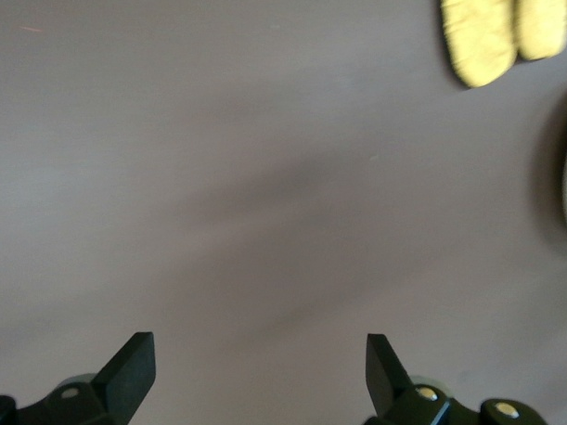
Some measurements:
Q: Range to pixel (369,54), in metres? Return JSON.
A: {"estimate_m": 0.409}
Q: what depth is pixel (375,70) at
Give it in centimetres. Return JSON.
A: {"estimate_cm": 41.4}
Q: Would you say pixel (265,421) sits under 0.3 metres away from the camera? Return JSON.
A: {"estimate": false}
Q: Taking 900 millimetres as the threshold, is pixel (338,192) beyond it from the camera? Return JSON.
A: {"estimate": false}
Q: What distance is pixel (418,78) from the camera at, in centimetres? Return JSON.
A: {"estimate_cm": 43.2}
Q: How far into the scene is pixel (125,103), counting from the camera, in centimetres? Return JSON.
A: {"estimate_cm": 34.3}
